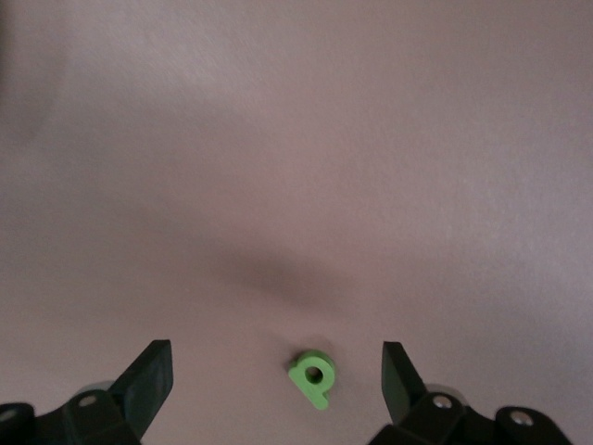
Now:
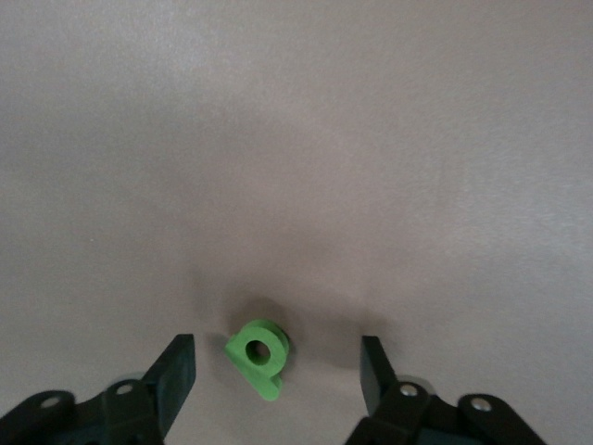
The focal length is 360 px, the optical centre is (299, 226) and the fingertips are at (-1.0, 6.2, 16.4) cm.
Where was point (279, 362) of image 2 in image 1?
[329, 381]
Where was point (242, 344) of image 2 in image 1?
[302, 369]
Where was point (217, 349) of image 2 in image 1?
[281, 372]
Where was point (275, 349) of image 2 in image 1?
[327, 372]
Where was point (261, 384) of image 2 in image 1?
[315, 398]
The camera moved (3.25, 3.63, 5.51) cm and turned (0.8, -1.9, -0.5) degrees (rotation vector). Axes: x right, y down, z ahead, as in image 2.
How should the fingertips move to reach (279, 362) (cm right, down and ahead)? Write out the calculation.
In image 1: (329, 381)
Lens distortion: small
With the camera's turn undone = (329, 381) rotated by (-0.8, 1.9, 0.5) degrees = (340, 388)
Shift in x = 340 - 279 = 61 px
Pixels from centre = 340 - 299 = 41 px
Depth = (focal length × move right - pixels from centre × move ahead) / shift = (360 × 3.25 - 41 × 5.51) / 61 = (1170 - 225.91) / 61 = 944.09 / 61 = 15.5 cm
Right of the camera = (x - centre x) × depth / focal length = (279 - 299) × 15.5 / 360 = -0.9 cm
Down from the camera = (y - centre y) × depth / focal length = (362 - 226) × 15.5 / 360 = 5.9 cm
From the fingertips = (right, down, depth) - fingertips = (-0.9, 5.9, 15.5) - (-1.0, 6.2, 16.4) = (0.1, -0.3, -0.9) cm
Is that point where the fingertips would close? yes
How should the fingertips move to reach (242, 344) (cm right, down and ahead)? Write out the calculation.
In image 1: (302, 369)
Lens distortion: small
With the camera's turn undone = (302, 369) rotated by (-0.8, 1.9, 0.5) degrees = (313, 375)
Shift in x = 313 - 242 = 71 px
Pixels from centre = 313 - 299 = 14 px
Depth = (focal length × move right - pixels from centre × move ahead) / shift = (360 × 3.25 - 14 × 5.51) / 71 = (1170 - 77.14) / 71 = 1092.86 / 71 = 15.4 cm
Right of the camera = (x - centre x) × depth / focal length = (242 - 299) × 15.4 / 360 = -2.4 cm
Down from the camera = (y - centre y) × depth / focal length = (344 - 226) × 15.4 / 360 = 5.0 cm
From the fingertips = (right, down, depth) - fingertips = (-2.4, 5.0, 15.4) - (-1.0, 6.2, 16.4) = (-1.4, -1.2, -1.0) cm
Is that point where the fingertips would close? maybe
